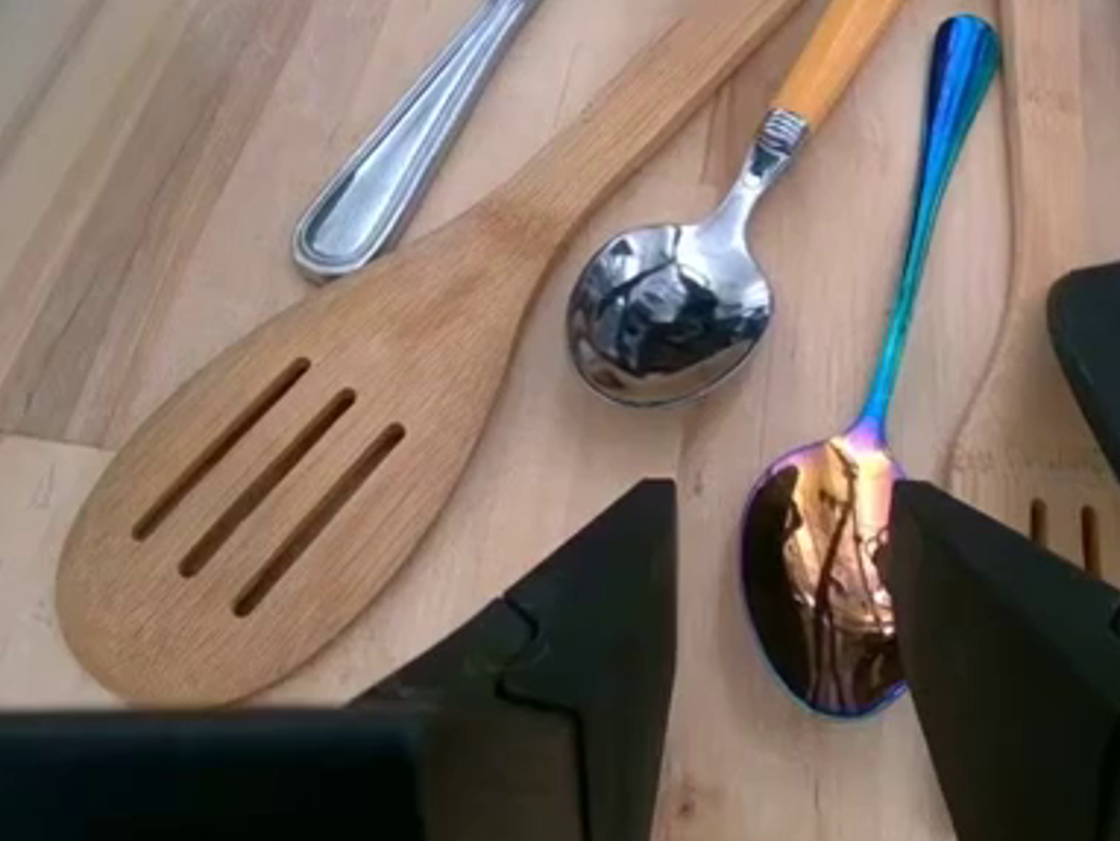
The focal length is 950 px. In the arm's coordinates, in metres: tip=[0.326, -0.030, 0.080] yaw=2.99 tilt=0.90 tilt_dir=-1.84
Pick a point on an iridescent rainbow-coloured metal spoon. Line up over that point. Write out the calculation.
Iridescent rainbow-coloured metal spoon: at (840, 575)
Going straight down, the gripper lands at: (696, 689)
Offset right in the image ≈ 0.023 m
Offset up in the image ≈ 0.017 m
Image right, in the arm's axes = (cos(yaw), sin(yaw)) = (cos(2.99), sin(2.99)) = (-0.989, 0.151)
Image up, in the arm's axes = (-sin(yaw), cos(yaw)) = (-0.151, -0.989)
Move = offset right × image right + offset up × image up = 0.023 × (-0.989, 0.151) + 0.017 × (-0.151, -0.989) = (-0.025, -0.013) m
New position = tip + move = (0.326, -0.030) + (-0.025, -0.013) = (0.301, -0.043) m
Distance to move = √((-0.025)² + (-0.013)²) = 0.028 m
Lined up to begin with (within 0.02 m)? 0.028 ≥ 0.02, so no
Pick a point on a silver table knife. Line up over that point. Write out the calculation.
Silver table knife: at (447, 95)
Going straight down, the gripper lands at: (696, 689)
Offset right in the image ≈ -0.063 m
Offset up in the image ≈ 0.137 m
Image right, in the arm's axes = (cos(yaw), sin(yaw)) = (cos(2.99), sin(2.99)) = (-0.989, 0.151)
Image up, in the arm's axes = (-sin(yaw), cos(yaw)) = (-0.151, -0.989)
Move = offset right × image right + offset up × image up = -0.063 × (-0.989, 0.151) + 0.137 × (-0.151, -0.989) = (0.042, -0.145) m
New position = tip + move = (0.326, -0.030) + (0.042, -0.145) = (0.368, -0.175) m
Distance to move = √(0.042² + (-0.145)²) = 0.151 m
Lined up to begin with (within 0.02 m)? 0.151 ≥ 0.02, so no
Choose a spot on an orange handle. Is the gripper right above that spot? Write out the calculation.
Orange handle: at (857, 21)
Going straight down, the gripper lands at: (696, 689)
Offset right in the image ≈ 0.041 m
Offset up in the image ≈ 0.174 m
Image right, in the arm's axes = (cos(yaw), sin(yaw)) = (cos(2.99), sin(2.99)) = (-0.989, 0.151)
Image up, in the arm's axes = (-sin(yaw), cos(yaw)) = (-0.151, -0.989)
Move = offset right × image right + offset up × image up = 0.041 × (-0.989, 0.151) + 0.174 × (-0.151, -0.989) = (-0.067, -0.166) m
New position = tip + move = (0.326, -0.030) + (-0.067, -0.166) = (0.259, -0.196) m
Distance to move = √((-0.067)² + (-0.166)²) = 0.179 m
Lined up (within 0.02 m)? 0.179 ≥ 0.02, so no
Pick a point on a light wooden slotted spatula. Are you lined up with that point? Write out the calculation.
Light wooden slotted spatula: at (315, 464)
Going straight down, the gripper lands at: (696, 689)
Offset right in the image ≈ -0.075 m
Offset up in the image ≈ 0.037 m
Image right, in the arm's axes = (cos(yaw), sin(yaw)) = (cos(2.99), sin(2.99)) = (-0.989, 0.151)
Image up, in the arm's axes = (-sin(yaw), cos(yaw)) = (-0.151, -0.989)
Move = offset right × image right + offset up × image up = -0.075 × (-0.989, 0.151) + 0.037 × (-0.151, -0.989) = (0.069, -0.048) m
New position = tip + move = (0.326, -0.030) + (0.069, -0.048) = (0.395, -0.078) m
Distance to move = √(0.069² + (-0.048)²) = 0.084 m
Lined up (within 0.02 m)? 0.084 ≥ 0.02, so no
